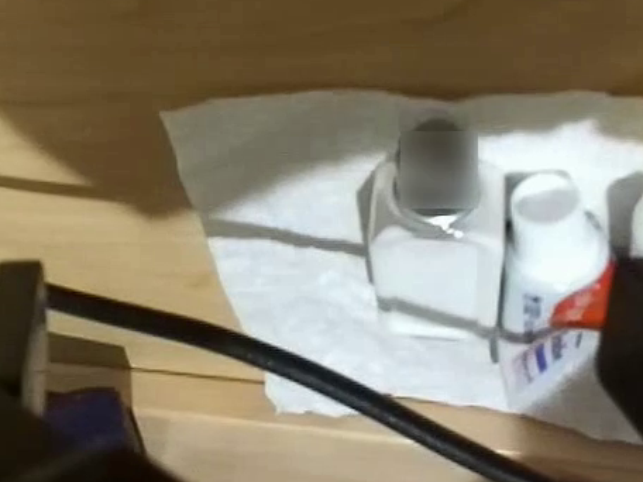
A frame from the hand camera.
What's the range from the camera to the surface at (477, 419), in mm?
378
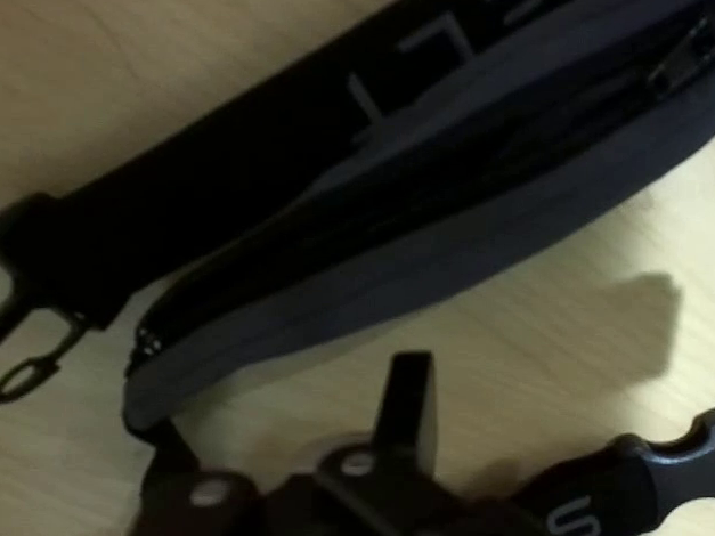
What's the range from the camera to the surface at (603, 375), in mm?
232
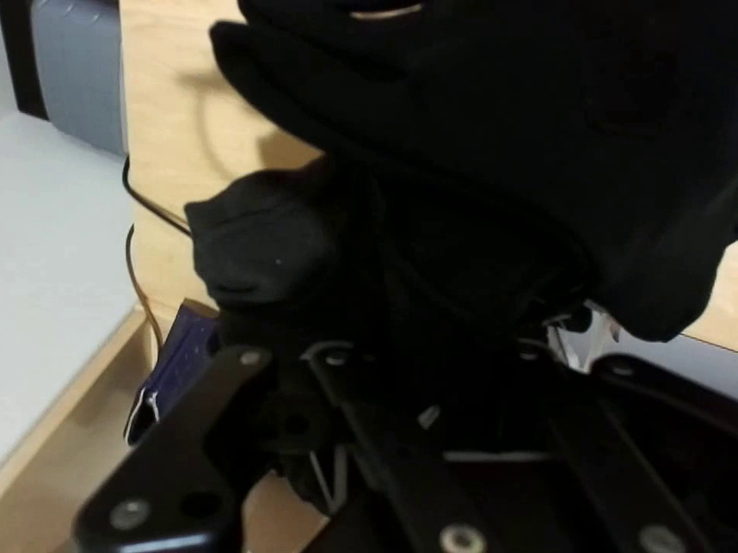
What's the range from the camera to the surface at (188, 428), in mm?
98
